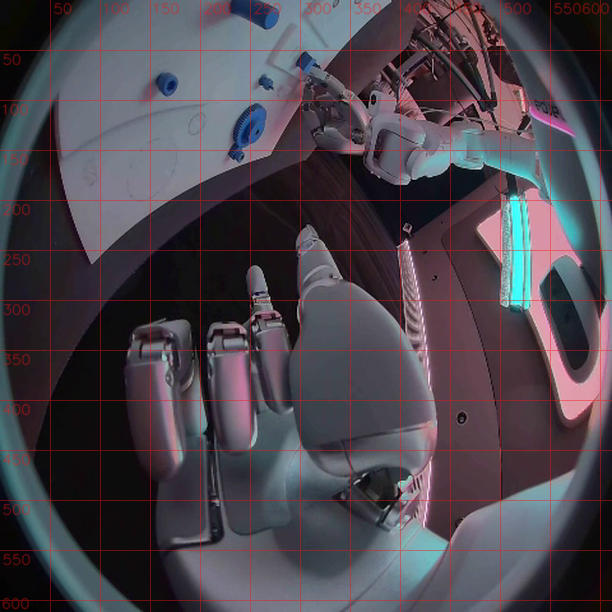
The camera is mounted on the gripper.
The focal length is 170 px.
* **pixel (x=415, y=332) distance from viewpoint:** 5 feet
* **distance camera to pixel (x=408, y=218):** 7 feet
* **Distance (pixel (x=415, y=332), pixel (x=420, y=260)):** 3 feet
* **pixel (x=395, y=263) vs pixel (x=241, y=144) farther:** pixel (x=395, y=263)
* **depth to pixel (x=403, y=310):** 6 feet
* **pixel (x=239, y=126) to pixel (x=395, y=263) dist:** 8 feet
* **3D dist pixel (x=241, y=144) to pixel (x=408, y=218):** 9 feet
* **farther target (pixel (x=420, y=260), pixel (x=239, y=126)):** pixel (x=420, y=260)
